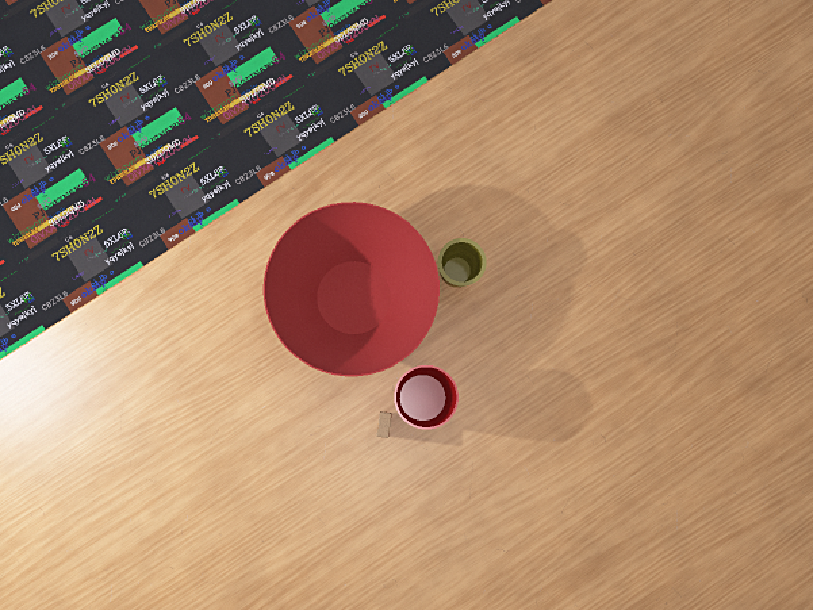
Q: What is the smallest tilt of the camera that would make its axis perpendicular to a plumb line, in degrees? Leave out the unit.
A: 83
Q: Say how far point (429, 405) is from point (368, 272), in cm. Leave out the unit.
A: 17.3
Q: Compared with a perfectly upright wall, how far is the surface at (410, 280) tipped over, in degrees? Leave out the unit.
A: 35
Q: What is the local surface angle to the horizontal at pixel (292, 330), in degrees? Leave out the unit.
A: 58
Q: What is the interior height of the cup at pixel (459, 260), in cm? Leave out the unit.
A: 5.9
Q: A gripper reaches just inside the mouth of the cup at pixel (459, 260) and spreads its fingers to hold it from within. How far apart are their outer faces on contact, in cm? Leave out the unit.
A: 4.5
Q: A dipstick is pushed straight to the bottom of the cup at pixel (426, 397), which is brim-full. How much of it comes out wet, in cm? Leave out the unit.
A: 7.5
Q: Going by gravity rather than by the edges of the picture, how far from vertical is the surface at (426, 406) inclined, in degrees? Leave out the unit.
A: 90
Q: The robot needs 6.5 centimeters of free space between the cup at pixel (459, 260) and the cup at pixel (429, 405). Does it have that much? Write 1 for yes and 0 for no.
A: 1
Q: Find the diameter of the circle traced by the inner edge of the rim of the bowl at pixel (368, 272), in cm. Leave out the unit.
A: 19.0
